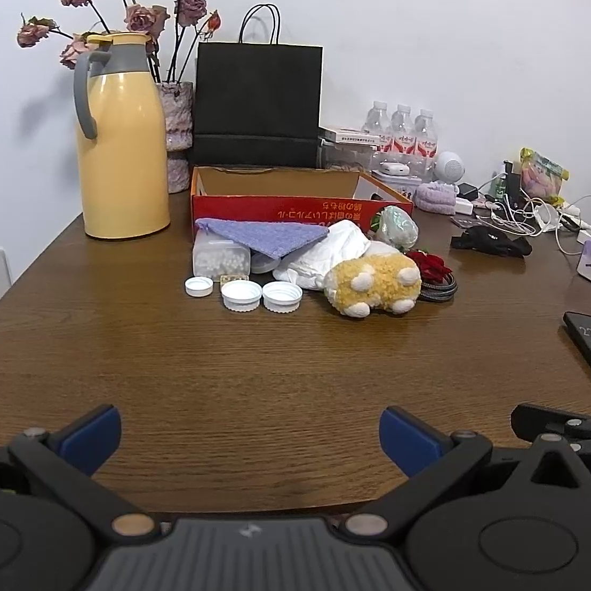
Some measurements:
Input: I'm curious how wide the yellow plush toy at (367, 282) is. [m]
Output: That'd be about 0.052 meters.
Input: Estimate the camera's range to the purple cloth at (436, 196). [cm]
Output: That's 75.6 centimeters.
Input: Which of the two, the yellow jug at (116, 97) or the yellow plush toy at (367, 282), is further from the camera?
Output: I'd go with the yellow jug.
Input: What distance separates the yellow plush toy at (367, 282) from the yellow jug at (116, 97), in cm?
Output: approx 41.2 centimeters
